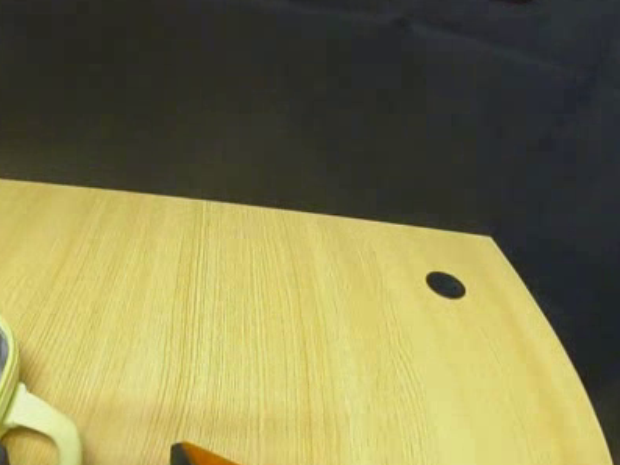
The surface at (213, 417) is how far from the wooden table near (264, 336)? 112 mm
The surface at (128, 281) is how far from the surface at (486, 130)? 468 mm
The surface at (220, 326) is how far from the surface at (92, 177)? 286 mm
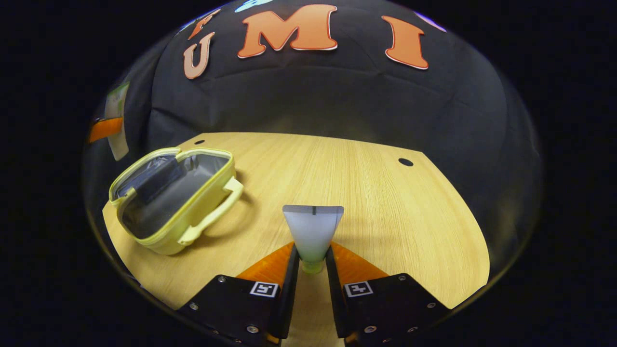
The wooden table near (376, 193) is how far from the surface at (314, 286)? 243 mm
The surface at (299, 285) is how far from the surface at (315, 200)? 181 mm
The surface at (350, 275) is how far from the surface at (232, 86)? 681 mm
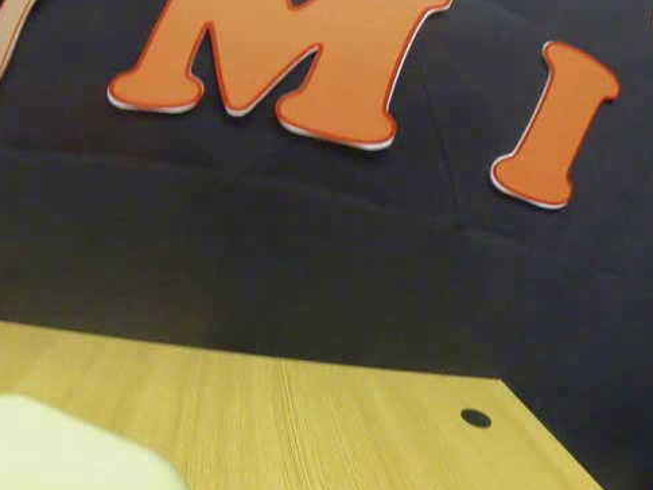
The surface at (35, 155) is how far from the wooden table near (364, 454)? 654 mm
The surface at (622, 241) is how far from the surface at (260, 90)? 652 mm
The surface at (350, 315) is how far from the surface at (551, 338)? 392 mm
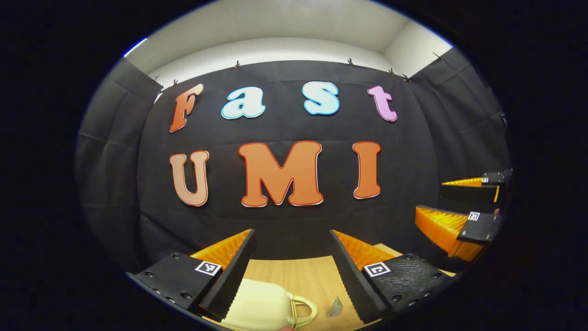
The wooden table near (294, 276) is how far from the surface at (181, 222)? 709 mm
The surface at (223, 91) is how far from the surface at (295, 190)? 747 mm
The surface at (263, 105) is how far from the surface at (330, 176)? 524 mm
